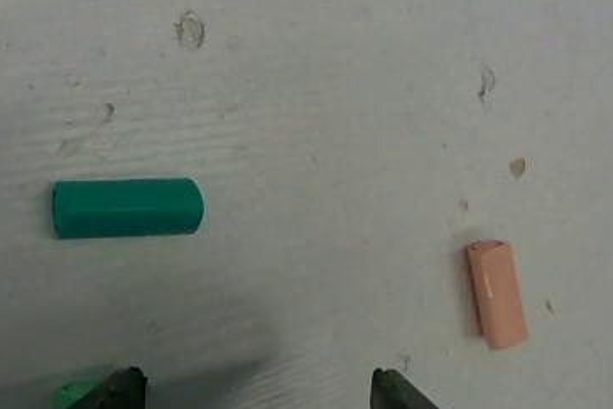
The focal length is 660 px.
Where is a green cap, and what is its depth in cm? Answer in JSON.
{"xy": [144, 207], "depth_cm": 14.0}
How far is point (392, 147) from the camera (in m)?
0.179
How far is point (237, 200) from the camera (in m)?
0.159
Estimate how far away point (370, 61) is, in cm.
17.3
